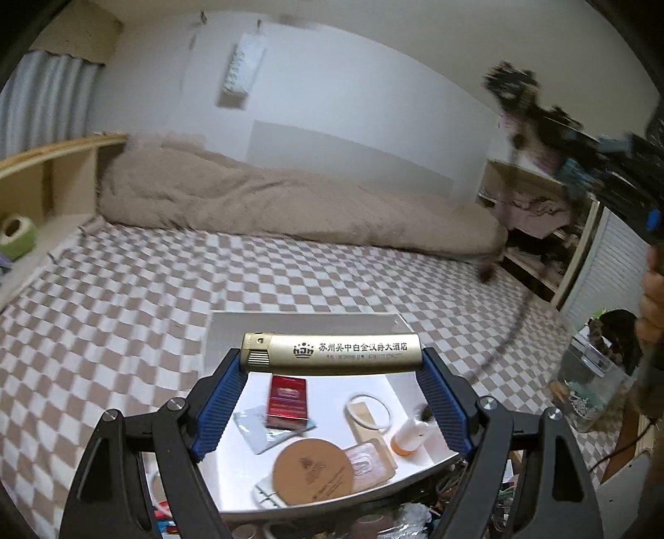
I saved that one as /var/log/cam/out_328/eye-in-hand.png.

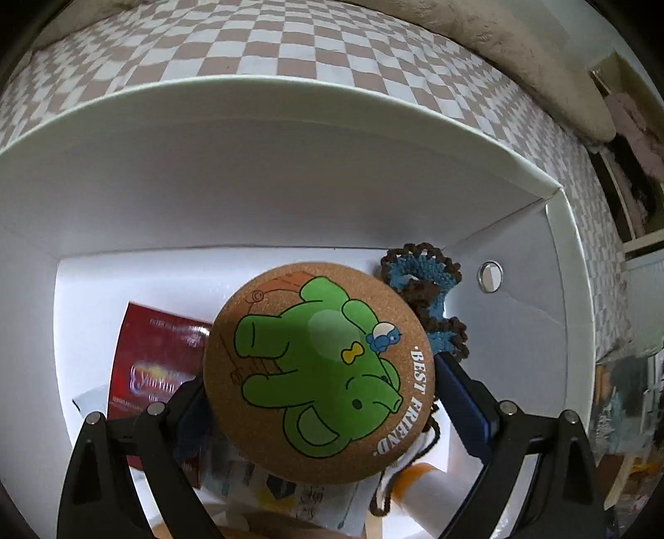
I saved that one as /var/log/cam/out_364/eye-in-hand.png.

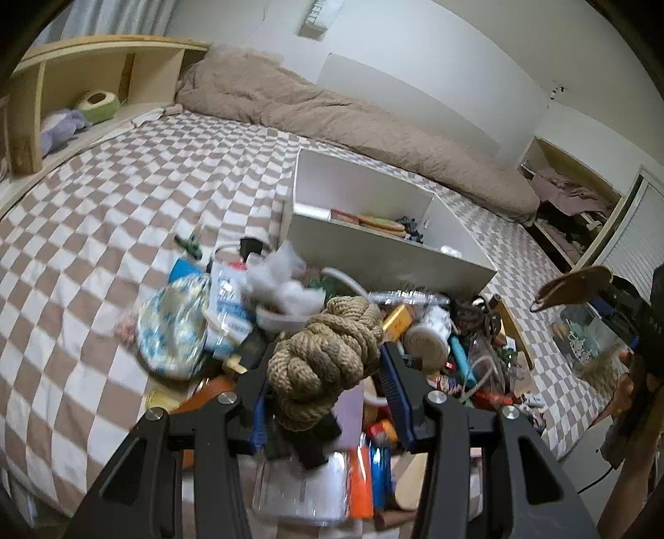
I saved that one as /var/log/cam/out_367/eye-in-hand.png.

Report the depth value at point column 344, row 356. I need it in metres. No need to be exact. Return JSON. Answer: {"answer_m": 0.09}
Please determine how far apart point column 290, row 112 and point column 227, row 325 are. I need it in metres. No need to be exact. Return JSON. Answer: {"answer_m": 0.94}
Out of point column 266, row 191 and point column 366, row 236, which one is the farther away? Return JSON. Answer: {"answer": "point column 266, row 191"}
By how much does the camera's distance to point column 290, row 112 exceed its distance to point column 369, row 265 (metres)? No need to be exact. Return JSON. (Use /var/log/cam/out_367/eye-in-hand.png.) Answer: {"answer_m": 0.53}
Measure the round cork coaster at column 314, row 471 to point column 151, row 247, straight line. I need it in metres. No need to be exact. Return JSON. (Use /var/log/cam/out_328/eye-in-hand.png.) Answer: {"answer_m": 0.70}
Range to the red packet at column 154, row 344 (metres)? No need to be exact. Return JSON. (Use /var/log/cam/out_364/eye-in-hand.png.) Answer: {"answer_m": 0.10}
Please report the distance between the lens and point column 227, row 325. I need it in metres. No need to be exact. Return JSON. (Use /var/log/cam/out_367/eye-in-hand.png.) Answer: {"answer_m": 0.20}
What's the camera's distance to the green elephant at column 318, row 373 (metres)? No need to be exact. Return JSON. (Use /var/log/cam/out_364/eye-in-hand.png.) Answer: {"answer_m": 0.09}
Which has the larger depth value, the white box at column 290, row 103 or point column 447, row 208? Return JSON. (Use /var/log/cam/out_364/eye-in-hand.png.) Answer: {"answer": "point column 447, row 208"}
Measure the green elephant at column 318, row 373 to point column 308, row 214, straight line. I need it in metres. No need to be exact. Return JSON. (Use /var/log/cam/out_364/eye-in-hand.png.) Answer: {"answer_m": 0.07}
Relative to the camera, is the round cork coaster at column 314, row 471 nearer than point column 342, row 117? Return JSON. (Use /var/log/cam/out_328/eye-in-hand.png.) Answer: {"answer": true}
